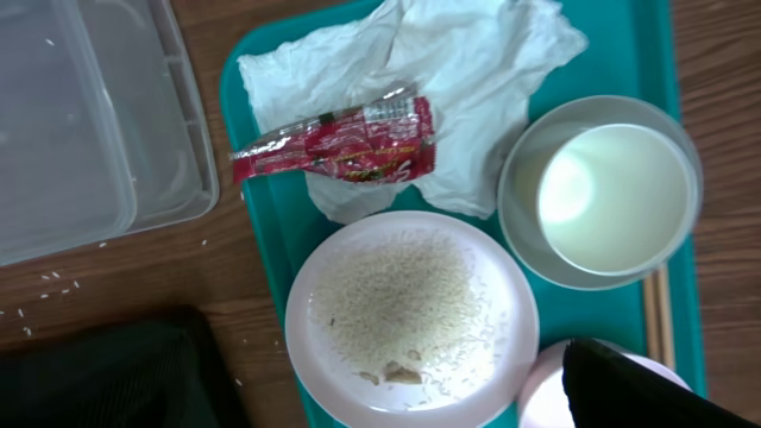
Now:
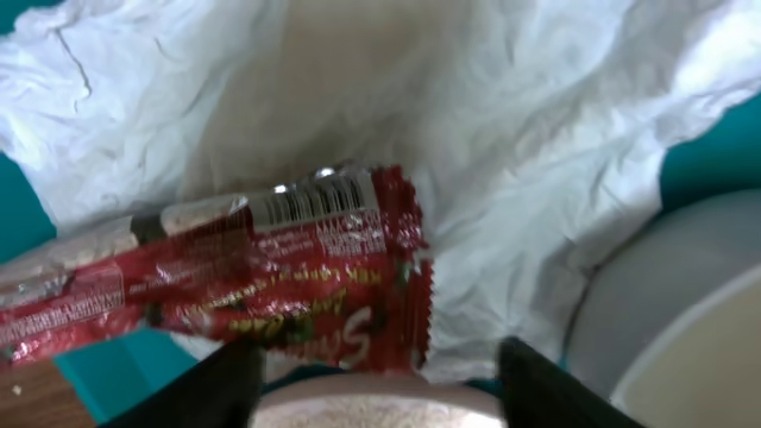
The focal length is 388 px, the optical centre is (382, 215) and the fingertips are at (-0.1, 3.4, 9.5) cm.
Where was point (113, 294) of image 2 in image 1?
[302, 150]
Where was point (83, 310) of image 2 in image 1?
[290, 155]
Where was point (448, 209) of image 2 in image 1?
[442, 121]
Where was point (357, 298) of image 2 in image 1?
[404, 158]
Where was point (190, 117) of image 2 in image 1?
[339, 83]
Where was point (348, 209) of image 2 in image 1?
[403, 115]
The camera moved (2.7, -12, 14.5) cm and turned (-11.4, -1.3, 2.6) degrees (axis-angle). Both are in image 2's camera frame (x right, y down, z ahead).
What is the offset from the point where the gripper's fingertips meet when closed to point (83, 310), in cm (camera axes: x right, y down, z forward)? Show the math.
Same point in image 1: (290, 155)
Lens distortion: small
With the camera's turn undone = (290, 155) rotated by (11.4, 1.3, -2.6) degrees = (290, 77)
Disparity in y = 77 - 310 = -233 px
Pixels from centre = 77 - 215 = -138 px
Depth = (focal length · move down - pixels from centre · move ahead) / disparity = (388 · (-12) - (-138) · 14.5) / (-233) = (-4656 - (-2001)) / (-233) = -2655 / (-233) = 11.4 cm
Right of the camera ≈ -8.9 cm
Down from the camera ≈ 2.9 cm
From the fingertips = (right, down, depth) - fingertips = (-8.9, 2.9, 11.4) - (-0.1, 3.4, 9.5) = (-8.8, -0.5, 1.9) cm
Between the fingers? no
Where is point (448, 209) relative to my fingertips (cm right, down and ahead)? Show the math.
Same point in image 1: (442, 121)
Lens distortion: small
With the camera's turn undone = (442, 121) rotated by (11.4, 1.3, -2.6) degrees = (449, 30)
Disparity in y = 30 - 209 = -179 px
Pixels from centre = 30 - 215 = -185 px
Depth = (focal length · move down - pixels from centre · move ahead) / disparity = (388 · (-12) - (-185) · 14.5) / (-179) = (-4656 - (-2682.5)) / (-179) = -1973.5 / (-179) = 11.0 cm
Right of the camera = (x - centre x) · depth / focal length = (448 - 382) · 11.0 / 388 = 1.9 cm
Down from the camera = (y - centre y) · depth / focal length = (209 - 215) · 11.0 / 388 = -0.2 cm
From the fingertips = (right, down, depth) - fingertips = (1.9, -0.2, 11.0) - (-0.1, 3.4, 9.5) = (2.0, -3.6, 1.5) cm
Between the fingers? no
